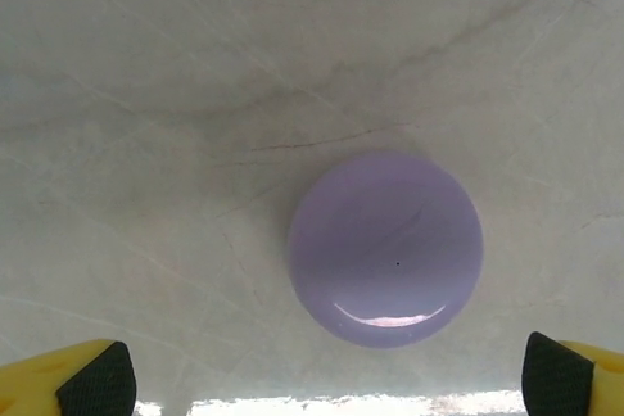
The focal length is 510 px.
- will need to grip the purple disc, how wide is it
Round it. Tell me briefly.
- Roughly 0.05 m.
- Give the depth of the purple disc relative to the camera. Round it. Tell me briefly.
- Close to 0.12 m.
